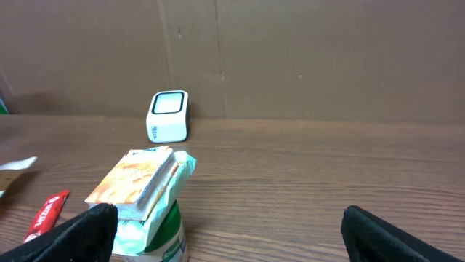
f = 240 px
Moving forward 12 cm along where it's aimed, does the hand stay short of the small red sachet? (Y/N)
Y.
In the gripper's frame of reference, is the small red sachet up or down from the jaws' axis, and how much? Measure in centimetres. Answer in a sentence.
On the wrist cam picture, the small red sachet is away from where the fingers aim, vertically, by 18.5 cm down.
Is the small red sachet leftwards compared to the claw? (Y/N)
Y.
